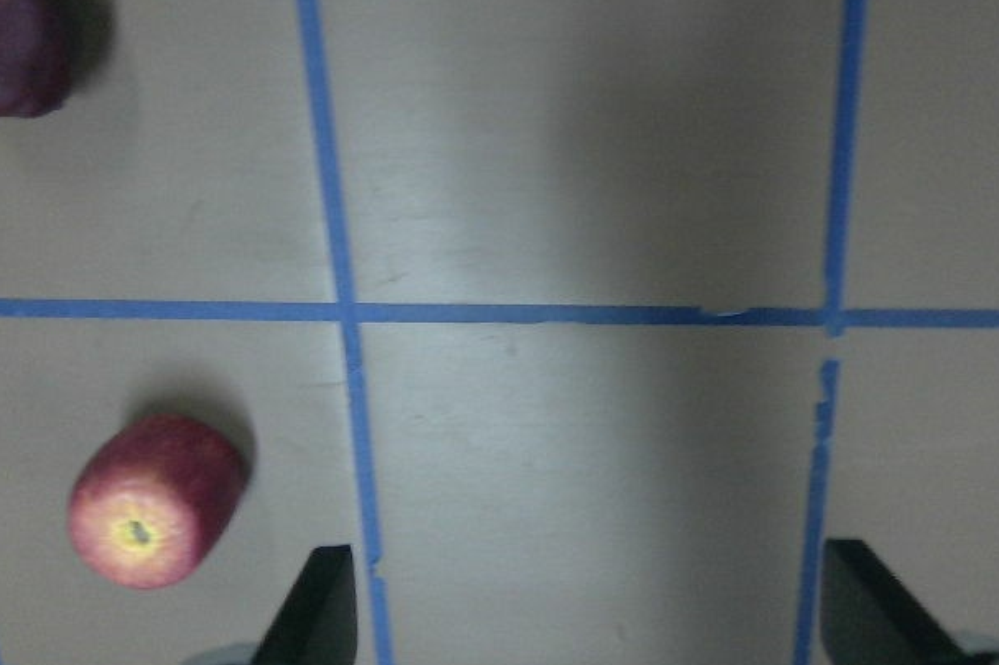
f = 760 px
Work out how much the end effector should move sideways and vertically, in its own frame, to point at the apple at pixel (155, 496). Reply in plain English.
To line the gripper up with the apple at pixel (155, 496) in its own frame, it should move 18.6 cm left and 6.3 cm down.

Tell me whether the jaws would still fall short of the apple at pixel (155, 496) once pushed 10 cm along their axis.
yes

